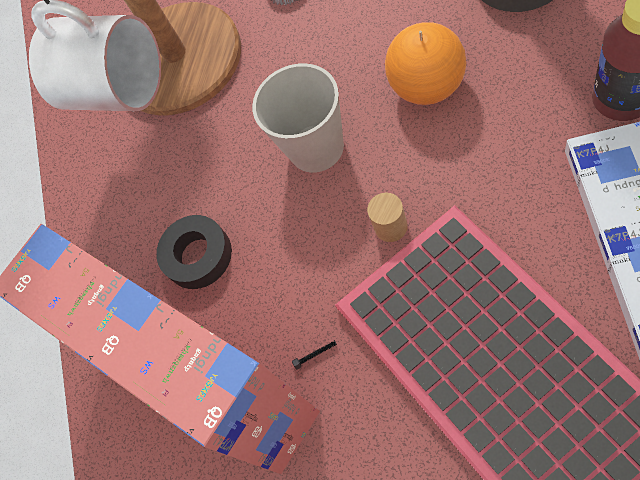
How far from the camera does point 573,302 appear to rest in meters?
0.536

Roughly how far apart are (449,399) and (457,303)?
0.074 meters

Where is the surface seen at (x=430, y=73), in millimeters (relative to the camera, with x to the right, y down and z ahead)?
(93, -140, 585)

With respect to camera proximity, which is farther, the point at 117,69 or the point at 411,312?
the point at 117,69

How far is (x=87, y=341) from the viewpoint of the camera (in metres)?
0.439

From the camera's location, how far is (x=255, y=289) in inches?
23.74

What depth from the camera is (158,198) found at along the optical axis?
666 millimetres

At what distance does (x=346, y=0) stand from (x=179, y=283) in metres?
0.336

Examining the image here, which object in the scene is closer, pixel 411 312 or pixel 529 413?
pixel 529 413

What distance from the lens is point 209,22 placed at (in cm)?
72.3

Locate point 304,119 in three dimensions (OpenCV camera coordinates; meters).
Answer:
(-0.014, -0.112, 0.645)

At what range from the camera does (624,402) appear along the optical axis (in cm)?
48.6

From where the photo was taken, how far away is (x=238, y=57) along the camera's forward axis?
2.314 feet

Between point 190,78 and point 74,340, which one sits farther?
point 190,78

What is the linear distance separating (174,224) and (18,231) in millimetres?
1084

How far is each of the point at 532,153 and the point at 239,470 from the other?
357mm

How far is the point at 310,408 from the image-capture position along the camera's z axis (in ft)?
1.717

